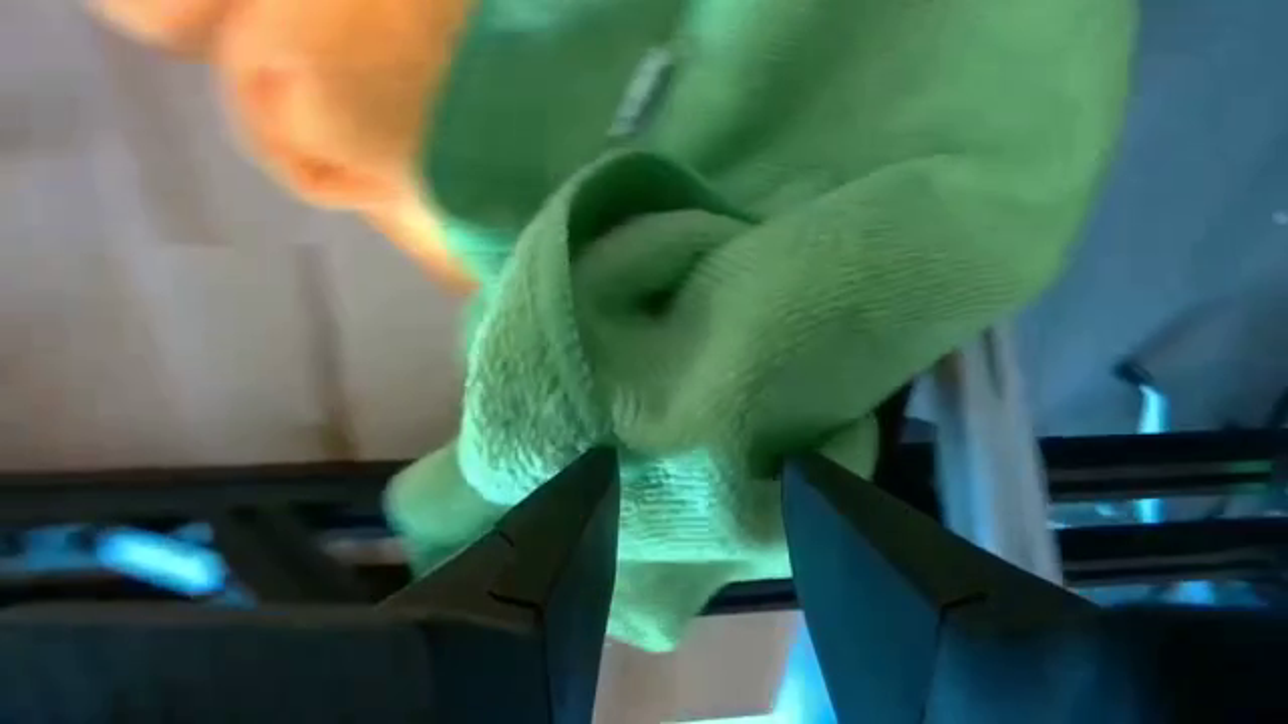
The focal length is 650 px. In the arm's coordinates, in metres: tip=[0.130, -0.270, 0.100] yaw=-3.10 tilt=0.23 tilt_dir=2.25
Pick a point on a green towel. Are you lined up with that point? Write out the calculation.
Green towel: pixel (739, 262)
Spot straight below the gripper: (704, 468)
Gap right in the image ≈ 0.012 m
Gap up in the image ≈ 0.026 m
Image right, in the arm's axes = (cos(yaw), sin(yaw)) = (cos(-3.10), sin(-3.10)) = (-0.999, -0.042)
Image up, in the arm's axes = (-sin(yaw), cos(yaw)) = (0.042, -0.999)
Move = gap right × image right + gap up × image up = 0.012 × (-0.999, -0.042) + 0.026 × (0.042, -0.999) = (-0.011, -0.026) m
New position = tip + move = (0.130, -0.270) + (-0.011, -0.026) = (0.119, -0.296) m
Distance to move = √((-0.011)² + (-0.026)²) = 0.028 m
Lined up (within 0.02 m)? 0.028 ≥ 0.02, so no
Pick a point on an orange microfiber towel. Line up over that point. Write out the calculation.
Orange microfiber towel: pixel (329, 63)
Spot straight below the gripper: (704, 468)
Gap right in the image ≈ -0.067 m
Gap up in the image ≈ 0.059 m
Image right, in the arm's axes = (cos(yaw), sin(yaw)) = (cos(-3.10), sin(-3.10)) = (-0.999, -0.042)
Image up, in the arm's axes = (-sin(yaw), cos(yaw)) = (0.042, -0.999)
Move = gap right × image right + gap up × image up = -0.067 × (-0.999, -0.042) + 0.059 × (0.042, -0.999) = (0.069, -0.056) m
New position = tip + move = (0.130, -0.270) + (0.069, -0.056) = (0.199, -0.326) m
Distance to move = √(0.069² + (-0.056)²) = 0.089 m
Lined up before moving (within 0.02 m)? 0.089 ≥ 0.02, so no
